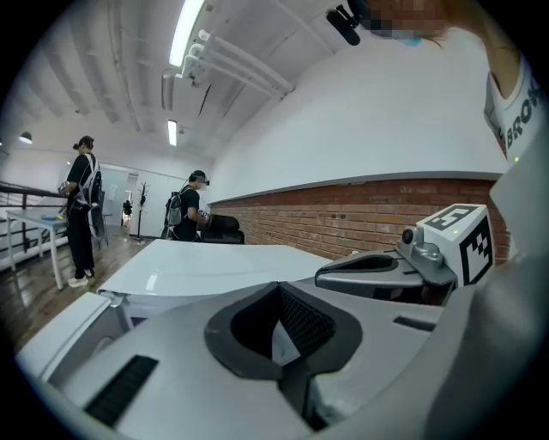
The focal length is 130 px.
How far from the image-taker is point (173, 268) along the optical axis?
5.98 inches

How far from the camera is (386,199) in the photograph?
61.6 cm

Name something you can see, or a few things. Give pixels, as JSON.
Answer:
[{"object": "plate", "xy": [284, 339]}]

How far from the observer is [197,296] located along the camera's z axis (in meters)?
0.112

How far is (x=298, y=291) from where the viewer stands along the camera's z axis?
88 mm

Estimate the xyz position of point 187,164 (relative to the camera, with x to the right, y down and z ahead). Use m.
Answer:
(-2.837, -1.759, 3.564)

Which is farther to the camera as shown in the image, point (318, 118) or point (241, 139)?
point (241, 139)

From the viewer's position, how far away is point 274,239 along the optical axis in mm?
1361

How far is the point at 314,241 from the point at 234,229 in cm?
88.2

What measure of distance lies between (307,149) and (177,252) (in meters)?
1.089

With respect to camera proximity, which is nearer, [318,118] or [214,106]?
[318,118]

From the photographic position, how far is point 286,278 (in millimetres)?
187

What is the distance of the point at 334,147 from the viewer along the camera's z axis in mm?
779

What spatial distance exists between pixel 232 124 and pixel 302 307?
128.80 inches

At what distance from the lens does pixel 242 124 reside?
2.365 m

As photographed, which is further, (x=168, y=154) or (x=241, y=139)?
(x=168, y=154)

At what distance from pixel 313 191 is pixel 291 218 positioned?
329 mm

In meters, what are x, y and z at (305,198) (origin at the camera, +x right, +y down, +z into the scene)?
(0.265, -0.171, 1.092)
